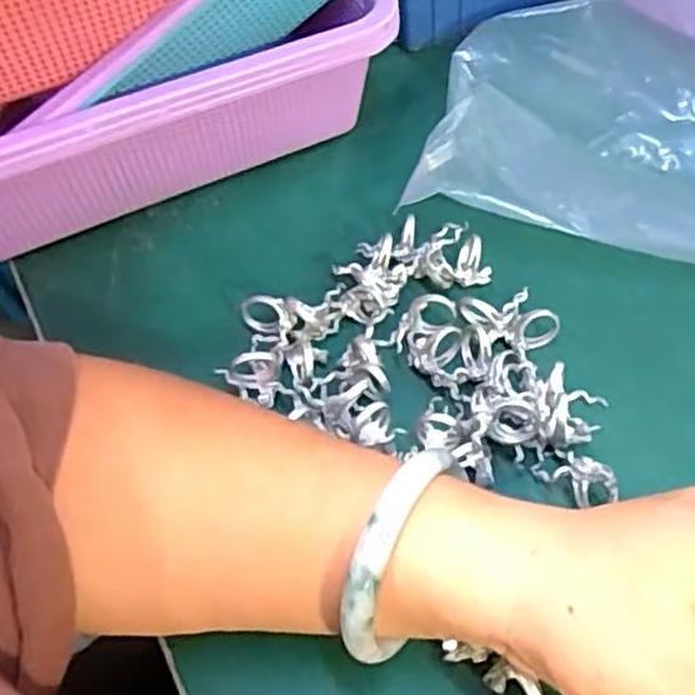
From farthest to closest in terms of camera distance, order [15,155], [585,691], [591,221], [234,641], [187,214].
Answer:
[187,214], [591,221], [15,155], [234,641], [585,691]

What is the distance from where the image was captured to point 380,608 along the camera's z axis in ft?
0.808

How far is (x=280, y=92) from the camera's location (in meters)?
0.394

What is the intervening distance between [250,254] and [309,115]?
8.6 centimetres

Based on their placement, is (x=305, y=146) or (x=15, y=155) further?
(x=305, y=146)

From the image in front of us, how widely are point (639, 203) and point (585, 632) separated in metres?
0.279

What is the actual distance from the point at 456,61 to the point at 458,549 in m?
0.347

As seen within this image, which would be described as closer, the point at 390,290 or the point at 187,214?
the point at 390,290

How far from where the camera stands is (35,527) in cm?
25.4

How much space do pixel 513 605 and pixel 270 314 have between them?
0.205m

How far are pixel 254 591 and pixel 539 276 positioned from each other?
0.213m

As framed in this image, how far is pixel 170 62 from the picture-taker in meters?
0.378

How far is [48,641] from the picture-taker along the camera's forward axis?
10.50 inches

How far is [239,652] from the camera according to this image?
30.3 centimetres

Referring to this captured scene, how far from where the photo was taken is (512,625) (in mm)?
219

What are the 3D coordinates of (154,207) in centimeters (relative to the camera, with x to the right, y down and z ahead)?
(-11.0, -8.2, 44.6)

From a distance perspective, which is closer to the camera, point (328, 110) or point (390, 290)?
point (390, 290)

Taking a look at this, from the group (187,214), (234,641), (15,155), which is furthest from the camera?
(187,214)

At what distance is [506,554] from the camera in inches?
8.69

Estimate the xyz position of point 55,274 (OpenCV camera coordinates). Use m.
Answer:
(-0.154, -0.041, 0.424)

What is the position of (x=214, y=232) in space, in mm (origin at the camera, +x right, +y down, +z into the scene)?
(-74, -67, 436)

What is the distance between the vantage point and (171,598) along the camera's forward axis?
0.271 metres
